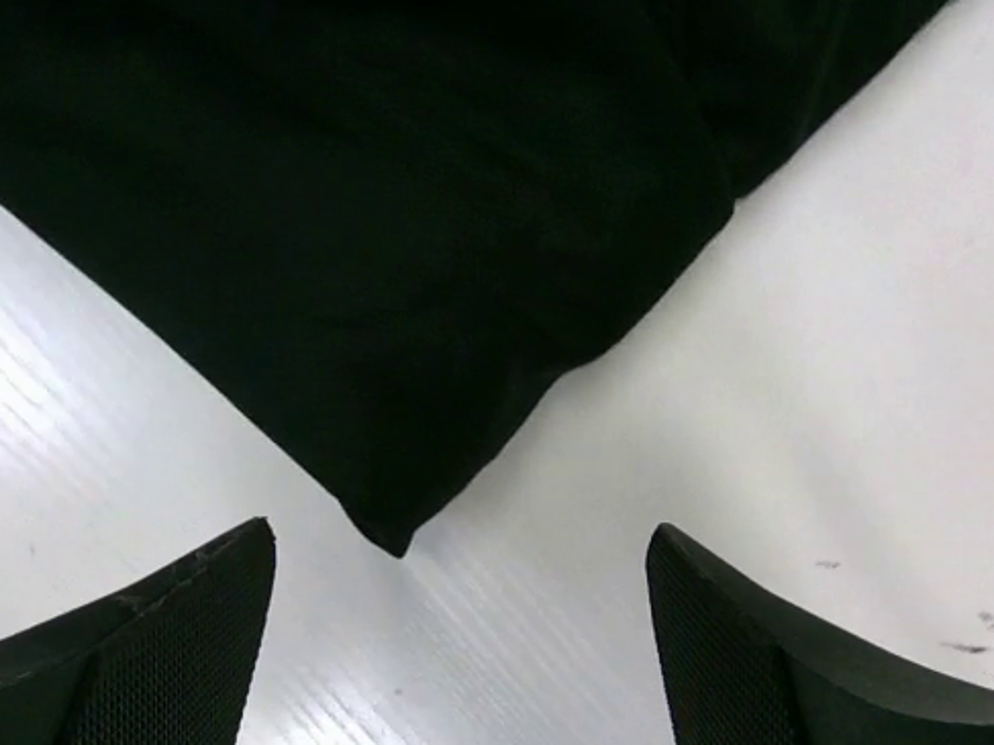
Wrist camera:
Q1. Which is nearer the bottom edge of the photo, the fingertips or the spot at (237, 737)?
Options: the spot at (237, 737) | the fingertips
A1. the spot at (237, 737)

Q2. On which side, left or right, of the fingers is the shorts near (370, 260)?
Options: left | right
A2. left

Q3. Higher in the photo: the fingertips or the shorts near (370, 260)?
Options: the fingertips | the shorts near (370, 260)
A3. the shorts near (370, 260)

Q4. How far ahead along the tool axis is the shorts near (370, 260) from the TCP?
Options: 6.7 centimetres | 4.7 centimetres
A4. 6.7 centimetres

